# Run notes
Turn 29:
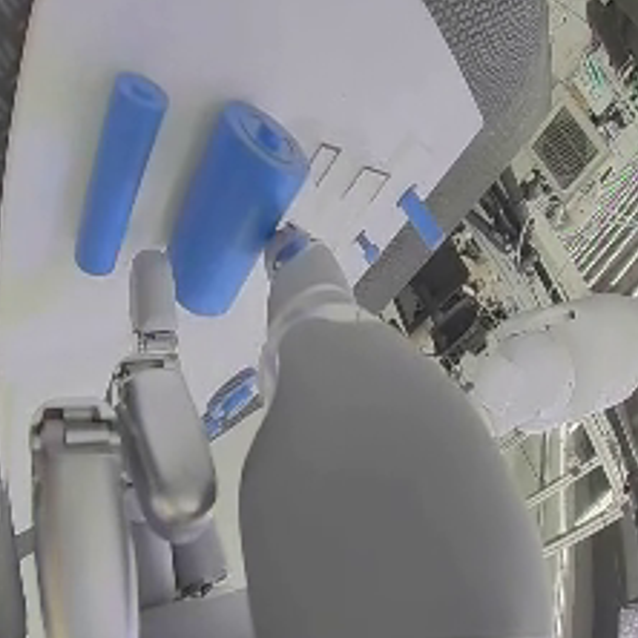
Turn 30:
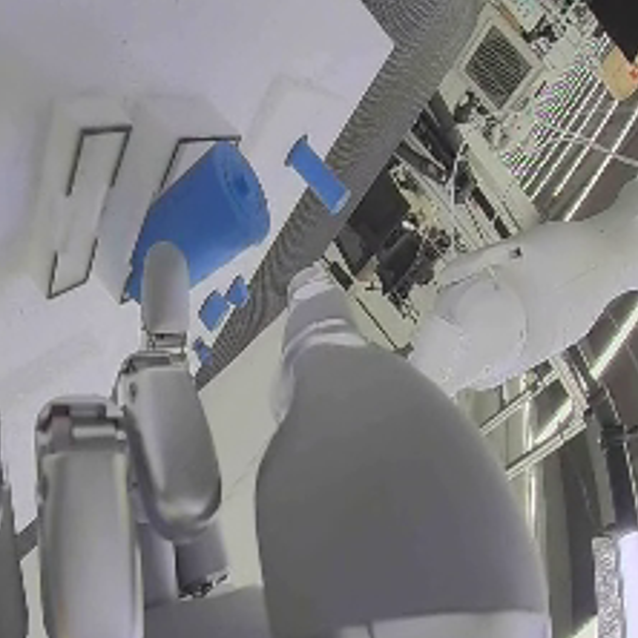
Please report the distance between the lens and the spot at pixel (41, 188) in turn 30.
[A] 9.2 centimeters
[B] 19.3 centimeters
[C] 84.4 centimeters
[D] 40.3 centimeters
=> [A] 9.2 centimeters
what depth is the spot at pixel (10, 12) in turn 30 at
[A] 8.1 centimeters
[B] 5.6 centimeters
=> [B] 5.6 centimeters
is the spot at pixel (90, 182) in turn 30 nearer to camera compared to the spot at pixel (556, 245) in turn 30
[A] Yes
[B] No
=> [A] Yes
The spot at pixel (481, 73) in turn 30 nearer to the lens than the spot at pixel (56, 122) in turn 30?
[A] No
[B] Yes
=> [A] No
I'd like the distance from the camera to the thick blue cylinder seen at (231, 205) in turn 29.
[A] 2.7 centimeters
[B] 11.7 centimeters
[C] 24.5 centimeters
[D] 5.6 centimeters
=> [B] 11.7 centimeters
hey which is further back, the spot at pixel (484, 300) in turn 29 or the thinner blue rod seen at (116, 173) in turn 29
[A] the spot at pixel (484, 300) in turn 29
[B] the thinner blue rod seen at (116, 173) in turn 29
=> [A] the spot at pixel (484, 300) in turn 29
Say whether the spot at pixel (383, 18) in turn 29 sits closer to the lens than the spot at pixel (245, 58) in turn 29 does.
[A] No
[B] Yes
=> [A] No
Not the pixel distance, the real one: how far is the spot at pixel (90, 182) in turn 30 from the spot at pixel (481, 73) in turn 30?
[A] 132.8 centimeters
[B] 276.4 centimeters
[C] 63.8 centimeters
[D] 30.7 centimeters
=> [B] 276.4 centimeters
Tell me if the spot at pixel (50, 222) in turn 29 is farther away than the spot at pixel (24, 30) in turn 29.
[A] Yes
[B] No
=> [A] Yes
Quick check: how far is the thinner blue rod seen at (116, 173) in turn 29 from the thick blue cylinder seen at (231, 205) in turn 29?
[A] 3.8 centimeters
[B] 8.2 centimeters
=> [A] 3.8 centimeters
